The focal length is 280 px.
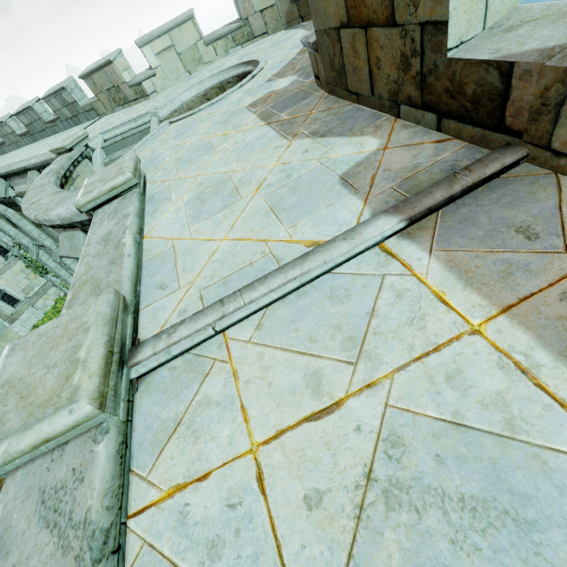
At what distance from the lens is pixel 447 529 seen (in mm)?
989

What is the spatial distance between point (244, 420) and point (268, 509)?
15.8 inches

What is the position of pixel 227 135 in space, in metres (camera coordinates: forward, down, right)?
(4.58, -2.38, -0.91)

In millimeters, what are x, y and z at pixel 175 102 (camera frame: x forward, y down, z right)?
(8633, -5517, -3278)

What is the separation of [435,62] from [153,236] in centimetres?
310

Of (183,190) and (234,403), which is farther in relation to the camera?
(183,190)

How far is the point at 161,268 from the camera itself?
2.74m

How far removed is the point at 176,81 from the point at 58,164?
5558 mm

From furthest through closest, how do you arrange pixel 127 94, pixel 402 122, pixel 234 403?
pixel 127 94
pixel 402 122
pixel 234 403

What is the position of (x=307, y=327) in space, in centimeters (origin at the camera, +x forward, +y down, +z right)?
(172, 27, 15)

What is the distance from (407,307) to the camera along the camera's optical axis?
1569 millimetres

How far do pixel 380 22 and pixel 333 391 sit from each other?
122 inches

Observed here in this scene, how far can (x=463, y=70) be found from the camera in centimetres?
201

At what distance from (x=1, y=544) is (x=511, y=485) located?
2.27m

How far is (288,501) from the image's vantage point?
1.20 metres

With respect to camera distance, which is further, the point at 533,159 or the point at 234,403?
the point at 533,159

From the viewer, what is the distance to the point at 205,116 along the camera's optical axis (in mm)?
5879

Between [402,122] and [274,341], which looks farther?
[402,122]

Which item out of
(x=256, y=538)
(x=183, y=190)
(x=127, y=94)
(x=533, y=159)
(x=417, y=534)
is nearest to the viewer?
(x=417, y=534)

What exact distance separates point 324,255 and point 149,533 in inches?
68.3

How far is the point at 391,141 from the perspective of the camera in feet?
8.89

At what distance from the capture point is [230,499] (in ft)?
4.23

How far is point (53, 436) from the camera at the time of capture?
58.2 inches
